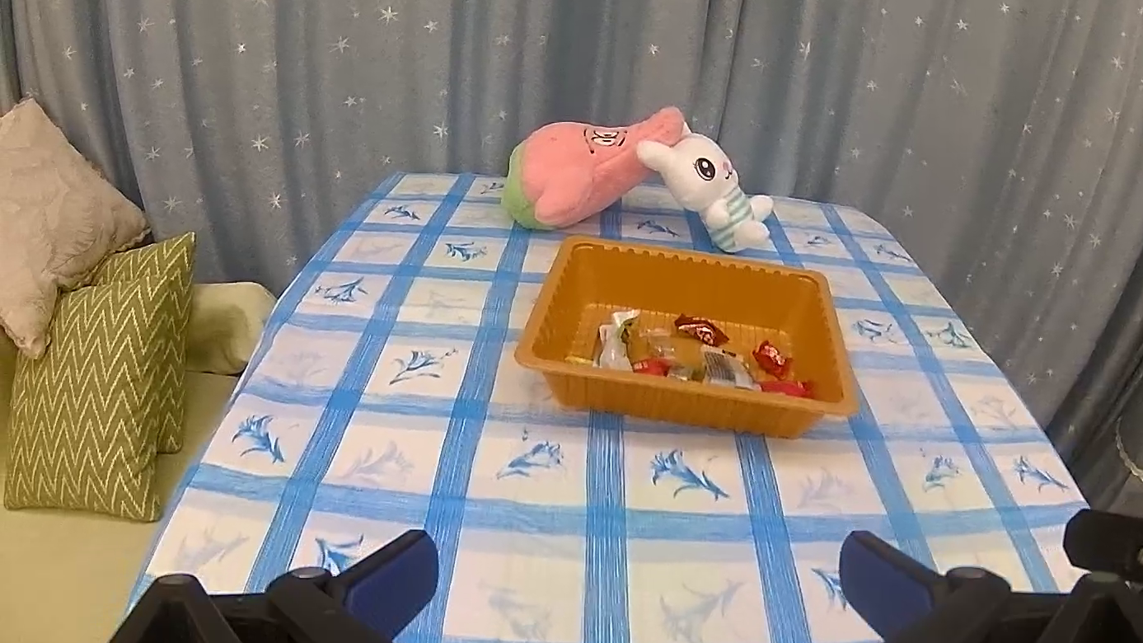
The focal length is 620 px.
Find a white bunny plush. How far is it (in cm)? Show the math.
Location: (695, 167)
Endpoints: (674, 145), (763, 243)
Size in the image = sqrt((763 - 674)^2 + (243 - 145)^2) = 132 px
Actual size ≈ 16.4 cm
Distance = focal length * actual size / size in the image = 620 * 16.4 / 132 = 77.0 cm
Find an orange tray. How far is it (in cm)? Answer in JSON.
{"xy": [755, 302], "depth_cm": 62.9}
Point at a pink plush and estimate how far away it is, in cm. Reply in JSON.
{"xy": [572, 167], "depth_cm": 71.0}
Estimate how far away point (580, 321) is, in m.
0.619
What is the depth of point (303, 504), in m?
0.405
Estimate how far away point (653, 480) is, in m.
0.472
